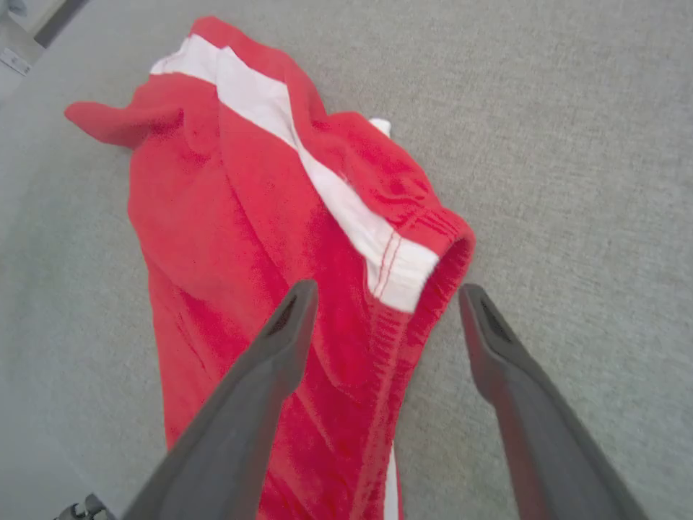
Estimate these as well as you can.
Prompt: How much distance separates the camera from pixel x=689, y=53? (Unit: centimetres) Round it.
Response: 14 cm

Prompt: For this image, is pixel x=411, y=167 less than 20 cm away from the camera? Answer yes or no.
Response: yes

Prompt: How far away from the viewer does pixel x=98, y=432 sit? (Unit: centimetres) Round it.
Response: 21 cm

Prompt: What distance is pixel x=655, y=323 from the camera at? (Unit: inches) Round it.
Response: 5 in

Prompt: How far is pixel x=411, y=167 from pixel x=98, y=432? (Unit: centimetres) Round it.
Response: 23 cm

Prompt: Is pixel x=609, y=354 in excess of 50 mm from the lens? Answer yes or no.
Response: yes

